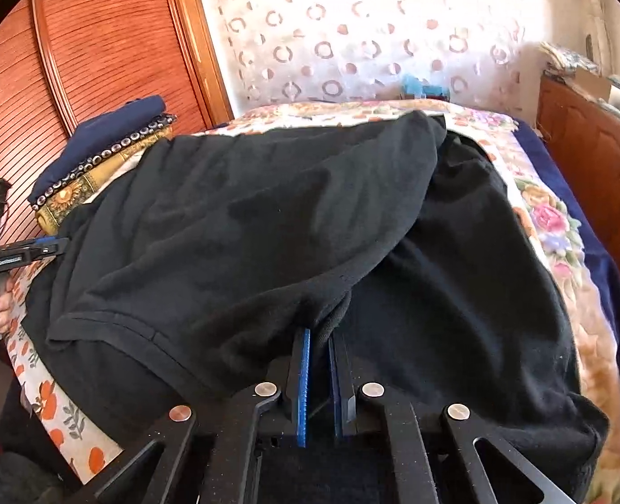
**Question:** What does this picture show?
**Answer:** A dark piece of clothing or cloth is spread over a floral-patterned bed, with gripper jaws reaching in from the bottom edge.

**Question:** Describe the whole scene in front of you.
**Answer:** You are looking across a surface covered with floral fabric in an indoor room, where a large dark garment lies loosely spread out. A stack of folded fabrics sits on the left near a reddish-brown slatted wooden panel, and wooden furniture stands on the right. A light, shiny patterned backdrop with ring shapes is at the far end, and part of another gripper shows at the left edge.

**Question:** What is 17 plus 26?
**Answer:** It's 43.

**Question:** What's the as-the-crow-flies distance from the surface at 117,210 to the black shirt at 274,228, in millimeters?
**Answer:** 211

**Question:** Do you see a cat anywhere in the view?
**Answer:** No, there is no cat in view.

